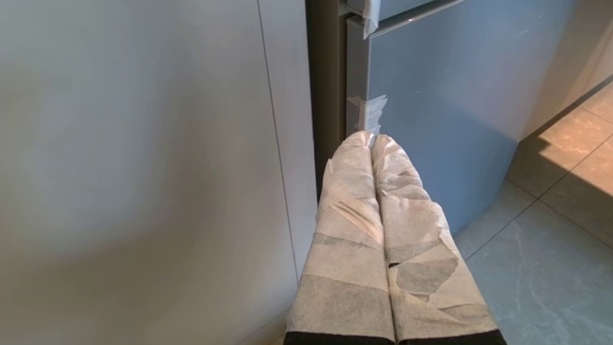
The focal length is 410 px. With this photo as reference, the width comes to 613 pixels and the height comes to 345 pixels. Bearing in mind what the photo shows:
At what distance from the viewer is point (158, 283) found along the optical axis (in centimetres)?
65.8

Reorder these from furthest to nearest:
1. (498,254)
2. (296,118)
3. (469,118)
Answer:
(498,254) → (469,118) → (296,118)

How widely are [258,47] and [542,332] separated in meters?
0.996

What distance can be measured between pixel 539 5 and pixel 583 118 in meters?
1.049

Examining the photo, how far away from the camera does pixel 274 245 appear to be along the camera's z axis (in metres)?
0.799

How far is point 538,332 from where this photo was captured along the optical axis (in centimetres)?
101.6

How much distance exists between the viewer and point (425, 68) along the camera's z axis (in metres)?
0.628

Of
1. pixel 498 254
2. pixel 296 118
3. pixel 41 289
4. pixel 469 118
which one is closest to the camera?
pixel 41 289

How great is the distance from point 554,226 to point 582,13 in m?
0.618

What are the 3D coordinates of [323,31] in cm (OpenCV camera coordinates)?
(2.2, -20.0, 58.3)

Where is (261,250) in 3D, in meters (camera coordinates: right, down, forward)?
(-0.085, 0.143, 0.780)

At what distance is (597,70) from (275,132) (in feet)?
4.687

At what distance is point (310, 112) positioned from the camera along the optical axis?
655mm

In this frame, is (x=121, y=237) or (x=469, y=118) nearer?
(x=121, y=237)

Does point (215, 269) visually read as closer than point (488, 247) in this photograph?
Yes

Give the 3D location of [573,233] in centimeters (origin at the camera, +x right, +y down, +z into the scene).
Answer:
(80.8, 18.4, 121.3)

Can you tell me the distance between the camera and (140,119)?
1.579 feet

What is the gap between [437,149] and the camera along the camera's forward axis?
813 millimetres

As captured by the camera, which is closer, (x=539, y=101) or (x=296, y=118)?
(x=296, y=118)

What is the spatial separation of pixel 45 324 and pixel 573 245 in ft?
4.221

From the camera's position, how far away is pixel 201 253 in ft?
2.237

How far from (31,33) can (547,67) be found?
3.246ft

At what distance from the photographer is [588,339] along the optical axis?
0.995 metres
